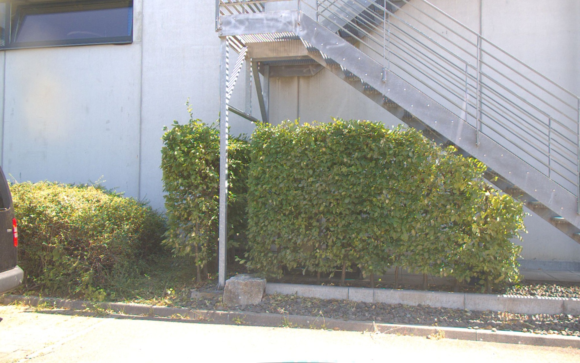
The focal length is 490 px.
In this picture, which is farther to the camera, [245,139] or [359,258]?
[245,139]

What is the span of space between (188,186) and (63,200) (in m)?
1.58

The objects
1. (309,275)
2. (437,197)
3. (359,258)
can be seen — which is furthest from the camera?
(309,275)

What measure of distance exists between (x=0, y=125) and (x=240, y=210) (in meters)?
5.58

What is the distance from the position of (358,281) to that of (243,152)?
2346 millimetres

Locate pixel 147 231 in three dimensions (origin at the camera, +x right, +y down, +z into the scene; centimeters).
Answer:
(-209, 71, 694)

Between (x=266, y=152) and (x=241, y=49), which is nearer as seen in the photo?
(x=266, y=152)

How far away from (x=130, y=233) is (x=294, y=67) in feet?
12.1

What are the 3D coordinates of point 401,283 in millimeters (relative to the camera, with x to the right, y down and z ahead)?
(1294, 1207, 5892)

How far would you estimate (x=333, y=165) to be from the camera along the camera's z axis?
5674 millimetres

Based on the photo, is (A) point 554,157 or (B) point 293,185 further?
(A) point 554,157

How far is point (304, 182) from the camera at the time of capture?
18.7ft

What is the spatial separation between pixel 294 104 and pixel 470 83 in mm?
2819

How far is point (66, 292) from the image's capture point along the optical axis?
604 centimetres

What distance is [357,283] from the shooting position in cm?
613

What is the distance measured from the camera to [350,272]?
246 inches

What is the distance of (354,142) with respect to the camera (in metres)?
5.58

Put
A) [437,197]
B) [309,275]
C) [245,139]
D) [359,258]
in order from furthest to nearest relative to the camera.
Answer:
[245,139]
[309,275]
[359,258]
[437,197]

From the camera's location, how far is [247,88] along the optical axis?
8.30 metres

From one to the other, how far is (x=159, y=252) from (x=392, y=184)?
12.3ft

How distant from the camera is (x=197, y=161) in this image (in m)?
6.00

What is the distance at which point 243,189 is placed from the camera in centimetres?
692

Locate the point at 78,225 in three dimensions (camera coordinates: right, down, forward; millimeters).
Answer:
(-2677, 551, 6027)
